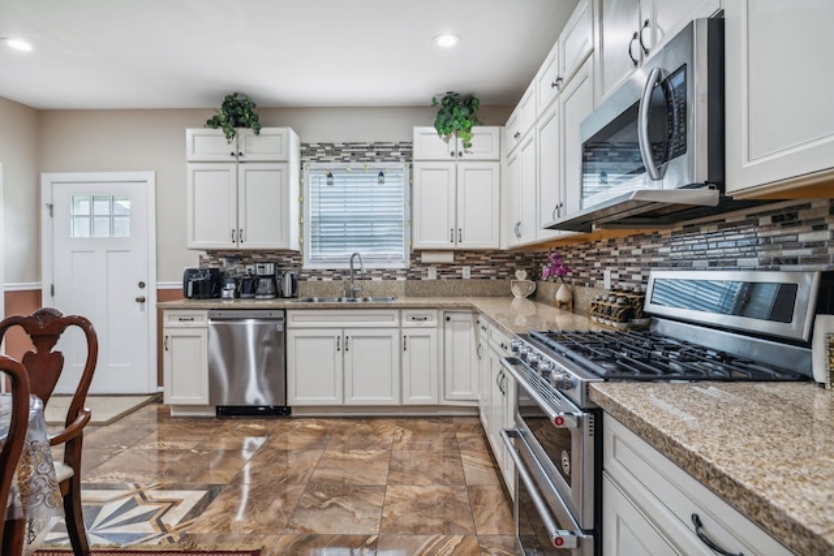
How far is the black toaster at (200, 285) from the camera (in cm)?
379.9
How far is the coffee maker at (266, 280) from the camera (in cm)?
390.6
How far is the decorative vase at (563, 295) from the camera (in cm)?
291.0
